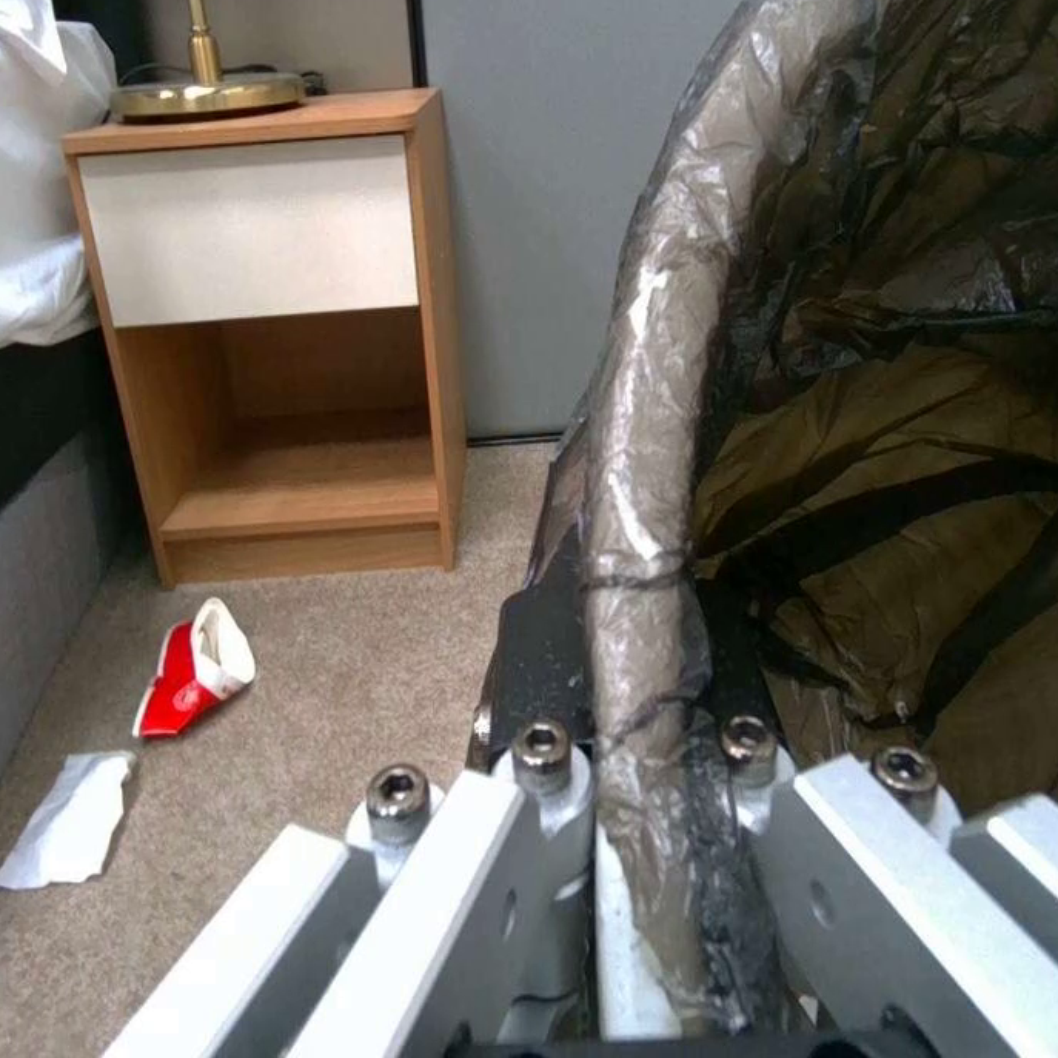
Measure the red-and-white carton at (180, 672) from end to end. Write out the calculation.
Physical size ≈ 9.7 cm
Edge pixels: (161, 646), (210, 712)
Apparent size = √((210 − 161)² + (712 − 646)²) = 82 px
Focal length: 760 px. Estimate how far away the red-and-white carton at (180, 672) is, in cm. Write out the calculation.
Depth = focal length × physical size ÷ apparent size = 760 × 9.7 ÷ 82 = 89.9 cm
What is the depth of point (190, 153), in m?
0.796
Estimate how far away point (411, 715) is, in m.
0.813
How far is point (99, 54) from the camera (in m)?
0.882
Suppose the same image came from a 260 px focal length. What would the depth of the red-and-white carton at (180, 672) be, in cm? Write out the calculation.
Depth = focal length × physical size ÷ apparent size = 260 × 9.7 ÷ 82 = 30.8 cm
